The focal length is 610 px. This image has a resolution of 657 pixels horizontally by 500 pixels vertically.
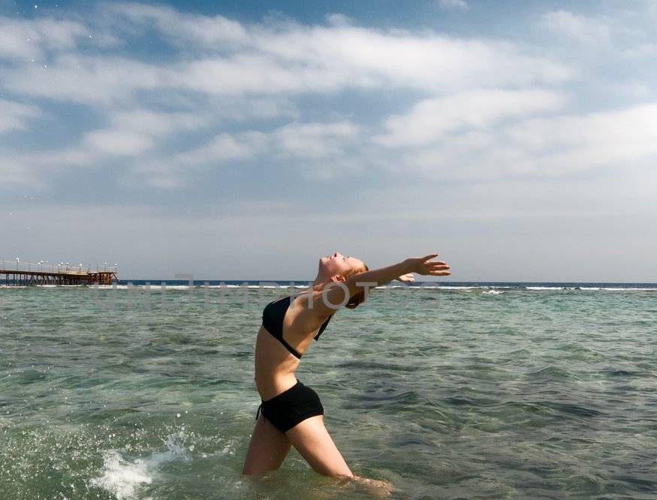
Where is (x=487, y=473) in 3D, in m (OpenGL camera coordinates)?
(1.48, -2.13, -5.83)

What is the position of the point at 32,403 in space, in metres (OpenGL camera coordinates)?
(-4.23, -2.21, -8.18)

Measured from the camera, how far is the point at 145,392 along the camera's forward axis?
936cm

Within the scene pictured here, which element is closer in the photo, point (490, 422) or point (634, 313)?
point (490, 422)

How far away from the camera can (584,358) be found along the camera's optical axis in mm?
14260

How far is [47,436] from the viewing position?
657 cm

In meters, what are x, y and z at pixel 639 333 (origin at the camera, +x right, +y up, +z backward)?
(10.28, -2.89, -21.48)

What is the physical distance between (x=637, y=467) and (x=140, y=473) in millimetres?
4769

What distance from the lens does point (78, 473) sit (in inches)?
212

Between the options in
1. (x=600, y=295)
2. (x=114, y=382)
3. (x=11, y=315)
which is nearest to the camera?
(x=114, y=382)

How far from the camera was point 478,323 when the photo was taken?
25188 mm

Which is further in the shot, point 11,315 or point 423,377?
point 11,315

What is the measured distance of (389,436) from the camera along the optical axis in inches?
282

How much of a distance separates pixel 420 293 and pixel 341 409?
62.8 meters

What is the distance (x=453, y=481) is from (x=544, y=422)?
290 cm

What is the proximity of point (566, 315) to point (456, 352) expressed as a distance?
62.2 feet

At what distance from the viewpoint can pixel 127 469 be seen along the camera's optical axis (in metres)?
5.60

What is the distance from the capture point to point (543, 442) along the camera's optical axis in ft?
23.0

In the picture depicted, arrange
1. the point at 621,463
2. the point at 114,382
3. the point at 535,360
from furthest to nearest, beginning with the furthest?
the point at 535,360
the point at 114,382
the point at 621,463

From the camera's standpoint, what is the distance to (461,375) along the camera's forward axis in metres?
11.5

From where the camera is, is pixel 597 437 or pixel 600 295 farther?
pixel 600 295

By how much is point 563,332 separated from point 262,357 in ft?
60.0

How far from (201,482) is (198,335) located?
44.8 feet
